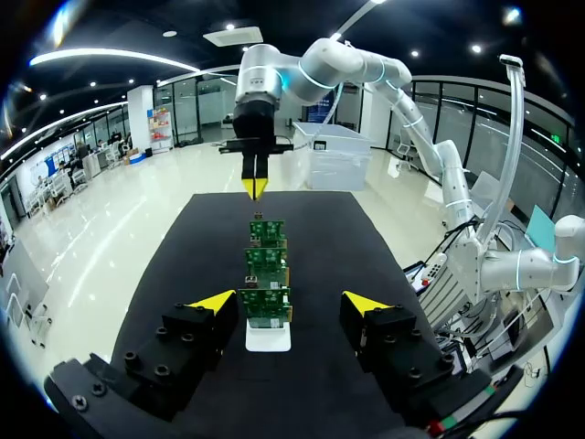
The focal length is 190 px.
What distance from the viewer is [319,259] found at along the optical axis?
0.49m

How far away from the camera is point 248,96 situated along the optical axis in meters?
0.29

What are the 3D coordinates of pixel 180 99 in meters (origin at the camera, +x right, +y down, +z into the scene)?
(-3.426, -3.716, 4.154)

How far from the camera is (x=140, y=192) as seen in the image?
252.3cm

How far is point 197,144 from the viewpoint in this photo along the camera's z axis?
16.648ft

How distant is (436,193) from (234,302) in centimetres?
412.8

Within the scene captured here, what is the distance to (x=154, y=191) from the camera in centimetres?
254.1

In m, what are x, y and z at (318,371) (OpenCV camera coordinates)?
(0.041, 0.252, 0.253)

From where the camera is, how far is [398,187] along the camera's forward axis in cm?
299.1

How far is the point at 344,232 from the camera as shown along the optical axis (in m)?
0.58

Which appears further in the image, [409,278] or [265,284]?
[409,278]

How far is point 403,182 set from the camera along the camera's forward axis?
327.4 centimetres

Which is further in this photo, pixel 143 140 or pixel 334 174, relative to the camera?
pixel 143 140

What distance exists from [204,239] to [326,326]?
0.41 m

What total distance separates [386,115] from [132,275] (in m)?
6.44

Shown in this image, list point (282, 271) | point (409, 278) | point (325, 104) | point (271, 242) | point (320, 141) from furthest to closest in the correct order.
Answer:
point (325, 104) → point (320, 141) → point (409, 278) → point (271, 242) → point (282, 271)

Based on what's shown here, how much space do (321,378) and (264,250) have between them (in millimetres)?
240

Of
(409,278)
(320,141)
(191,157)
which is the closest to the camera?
(409,278)

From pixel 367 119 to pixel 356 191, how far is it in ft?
11.36

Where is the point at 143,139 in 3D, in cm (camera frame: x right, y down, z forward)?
(-449.6, -248.8, 404.1)

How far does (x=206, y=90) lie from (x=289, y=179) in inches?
169.65

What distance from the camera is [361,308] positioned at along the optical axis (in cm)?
8.3
